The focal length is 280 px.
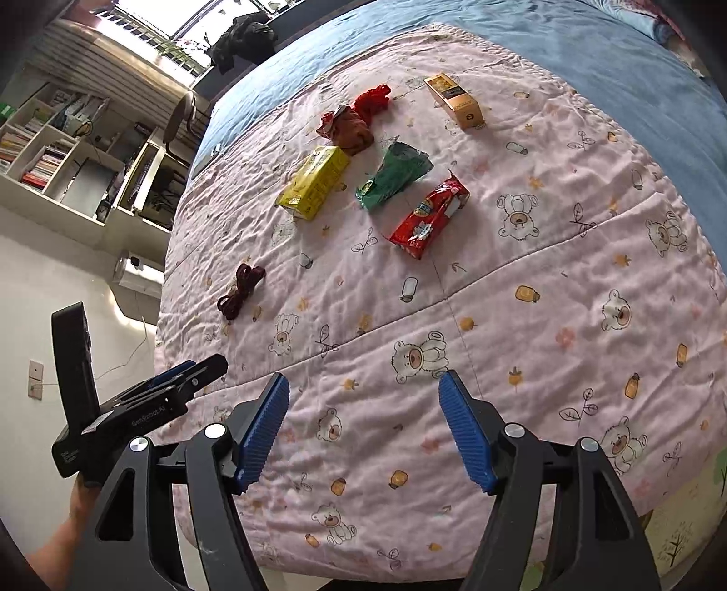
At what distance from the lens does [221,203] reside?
1.874ft

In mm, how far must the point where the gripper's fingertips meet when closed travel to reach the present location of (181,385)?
130

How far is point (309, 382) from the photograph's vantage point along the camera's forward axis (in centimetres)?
32.0

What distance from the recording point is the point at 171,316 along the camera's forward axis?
545 millimetres

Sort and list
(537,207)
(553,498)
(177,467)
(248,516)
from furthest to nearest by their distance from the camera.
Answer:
1. (248,516)
2. (537,207)
3. (553,498)
4. (177,467)

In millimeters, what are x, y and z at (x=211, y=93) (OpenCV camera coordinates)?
(-1101, -1555, 1375)

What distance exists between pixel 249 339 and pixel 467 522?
0.37m

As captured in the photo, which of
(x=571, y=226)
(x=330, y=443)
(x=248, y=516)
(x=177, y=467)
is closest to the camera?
(x=177, y=467)

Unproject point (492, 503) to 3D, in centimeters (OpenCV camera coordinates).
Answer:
(12.3, 18.6, 19.2)

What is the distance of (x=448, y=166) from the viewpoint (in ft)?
1.00

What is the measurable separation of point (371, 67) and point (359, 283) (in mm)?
541

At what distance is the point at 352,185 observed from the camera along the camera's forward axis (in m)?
0.38

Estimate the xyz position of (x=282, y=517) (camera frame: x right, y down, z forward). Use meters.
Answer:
(-0.106, 0.284, 0.284)

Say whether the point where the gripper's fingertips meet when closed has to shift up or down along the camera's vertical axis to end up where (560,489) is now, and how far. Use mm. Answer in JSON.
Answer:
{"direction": "down", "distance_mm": 23}

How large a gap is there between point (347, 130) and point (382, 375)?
36.2 cm

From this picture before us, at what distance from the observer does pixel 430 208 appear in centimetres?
27.9

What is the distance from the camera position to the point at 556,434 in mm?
182

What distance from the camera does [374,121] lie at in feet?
1.32

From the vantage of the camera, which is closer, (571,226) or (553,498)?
(553,498)

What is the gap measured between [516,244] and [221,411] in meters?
0.46

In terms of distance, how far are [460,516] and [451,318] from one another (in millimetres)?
202

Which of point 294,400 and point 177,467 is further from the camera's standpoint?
point 294,400

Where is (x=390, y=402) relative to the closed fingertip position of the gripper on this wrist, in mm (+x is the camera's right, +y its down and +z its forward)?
(28, 60, 137)

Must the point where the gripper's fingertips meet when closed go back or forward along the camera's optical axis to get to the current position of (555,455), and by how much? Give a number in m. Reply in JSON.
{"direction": "back", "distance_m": 0.065}

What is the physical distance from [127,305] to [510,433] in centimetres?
184.9

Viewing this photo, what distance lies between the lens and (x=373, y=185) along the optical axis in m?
0.32
